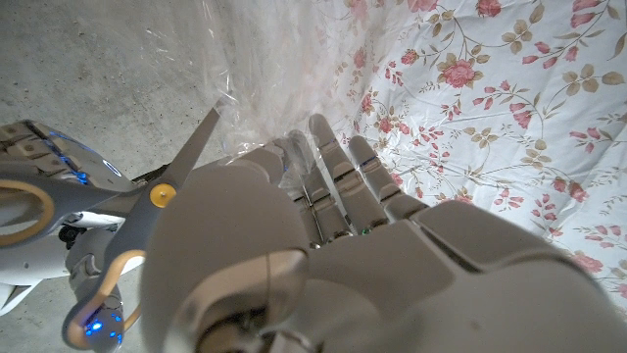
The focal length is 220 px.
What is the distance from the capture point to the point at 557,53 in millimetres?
388

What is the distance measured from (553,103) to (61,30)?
1.098 metres

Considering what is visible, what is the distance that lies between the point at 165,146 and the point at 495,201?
104.1cm

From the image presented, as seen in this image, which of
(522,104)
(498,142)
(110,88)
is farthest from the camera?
(110,88)

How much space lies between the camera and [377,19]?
581 mm

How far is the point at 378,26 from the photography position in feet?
1.932

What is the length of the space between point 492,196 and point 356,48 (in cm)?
55.8

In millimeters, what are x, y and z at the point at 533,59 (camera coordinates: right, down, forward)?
(428, -214, 414)

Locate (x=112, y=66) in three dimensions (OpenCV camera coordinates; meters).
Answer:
(-0.548, -0.297, 0.608)

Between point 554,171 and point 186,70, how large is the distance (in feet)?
3.396

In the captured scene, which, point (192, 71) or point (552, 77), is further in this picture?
point (192, 71)

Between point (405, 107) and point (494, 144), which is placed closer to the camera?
point (494, 144)

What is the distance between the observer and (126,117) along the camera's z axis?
0.663m

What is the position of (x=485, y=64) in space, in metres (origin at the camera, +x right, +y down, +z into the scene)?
(0.379, -0.231, 0.465)

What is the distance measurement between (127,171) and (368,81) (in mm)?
822

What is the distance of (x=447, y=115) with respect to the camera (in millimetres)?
571

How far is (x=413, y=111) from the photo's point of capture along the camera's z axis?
62.8 centimetres

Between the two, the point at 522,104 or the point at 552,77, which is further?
the point at 522,104

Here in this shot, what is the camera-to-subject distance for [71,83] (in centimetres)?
56.1

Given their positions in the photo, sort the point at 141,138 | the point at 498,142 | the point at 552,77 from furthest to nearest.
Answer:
the point at 141,138 → the point at 498,142 → the point at 552,77

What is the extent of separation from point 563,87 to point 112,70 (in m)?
1.052

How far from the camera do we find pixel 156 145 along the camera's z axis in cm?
74.1

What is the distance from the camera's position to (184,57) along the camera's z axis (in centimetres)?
72.1
